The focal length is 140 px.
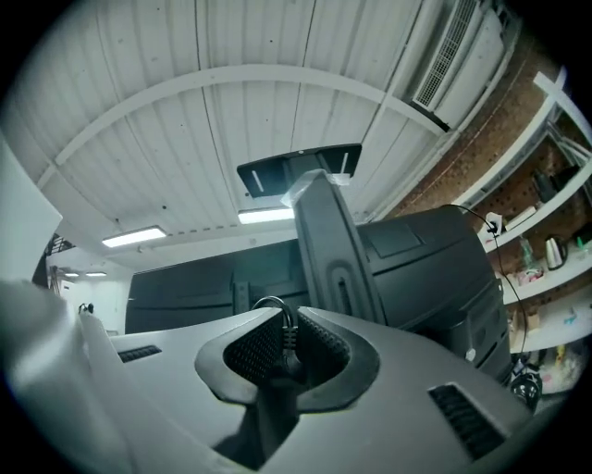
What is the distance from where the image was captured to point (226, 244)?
8.205 feet

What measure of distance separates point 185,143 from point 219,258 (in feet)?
4.54

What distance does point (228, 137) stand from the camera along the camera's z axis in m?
1.04

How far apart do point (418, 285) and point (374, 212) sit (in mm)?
2864

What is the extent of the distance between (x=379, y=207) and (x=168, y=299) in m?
3.09

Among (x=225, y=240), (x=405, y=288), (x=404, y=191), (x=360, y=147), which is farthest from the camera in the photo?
(x=225, y=240)

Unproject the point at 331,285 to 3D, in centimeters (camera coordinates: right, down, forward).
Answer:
(4.2, 5.2, 14.9)

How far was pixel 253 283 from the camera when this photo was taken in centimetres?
26.9

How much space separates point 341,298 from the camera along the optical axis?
0.469 feet

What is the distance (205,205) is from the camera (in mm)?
1707

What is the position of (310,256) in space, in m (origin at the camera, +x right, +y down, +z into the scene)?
(0.020, 0.022, 0.166)

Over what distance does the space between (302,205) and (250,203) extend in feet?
6.10

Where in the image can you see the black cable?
(284, 331)

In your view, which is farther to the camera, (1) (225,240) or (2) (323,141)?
(1) (225,240)

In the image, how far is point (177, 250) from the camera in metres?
2.41

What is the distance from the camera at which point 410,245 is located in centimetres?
26.9

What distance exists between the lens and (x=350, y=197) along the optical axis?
84.83 inches

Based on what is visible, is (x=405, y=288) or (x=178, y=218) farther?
(x=178, y=218)
